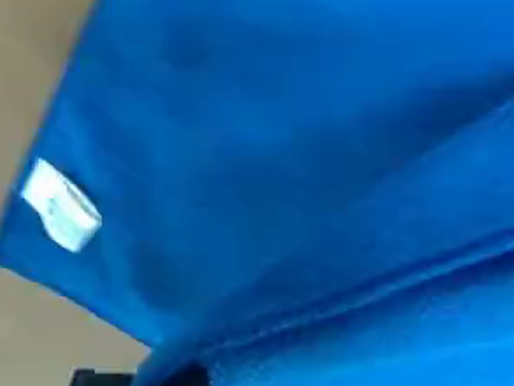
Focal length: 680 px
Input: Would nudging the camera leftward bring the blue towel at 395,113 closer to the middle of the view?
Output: no
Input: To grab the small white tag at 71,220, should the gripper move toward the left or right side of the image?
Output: left
